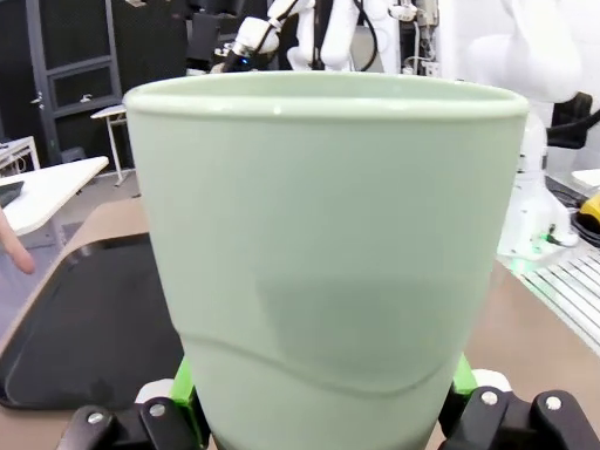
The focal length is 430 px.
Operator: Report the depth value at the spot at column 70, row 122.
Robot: 4.304 m
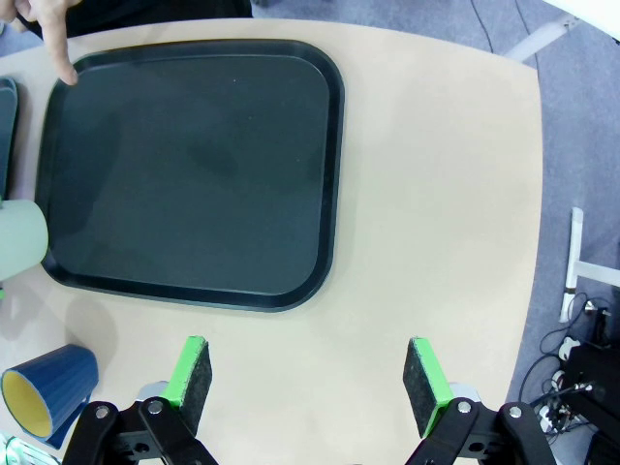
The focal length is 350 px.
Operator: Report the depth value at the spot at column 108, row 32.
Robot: 0.315 m
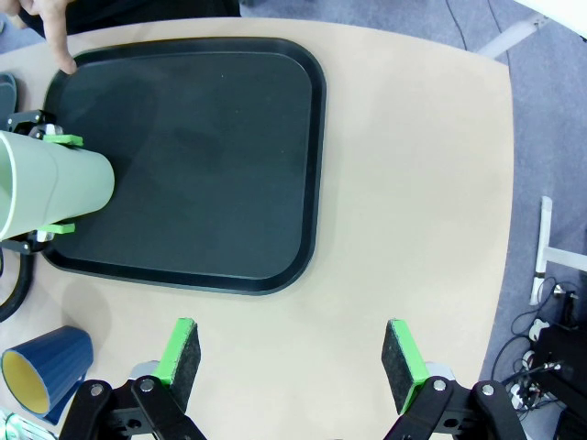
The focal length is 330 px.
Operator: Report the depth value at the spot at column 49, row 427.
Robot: 0.367 m
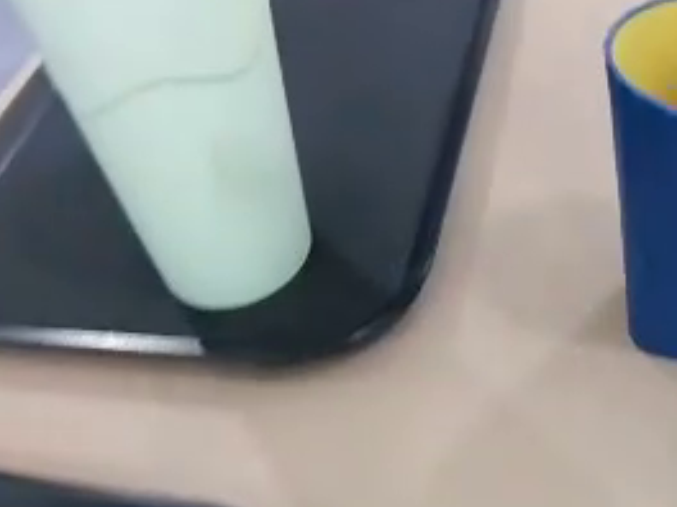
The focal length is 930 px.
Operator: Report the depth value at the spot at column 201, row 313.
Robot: 0.383 m
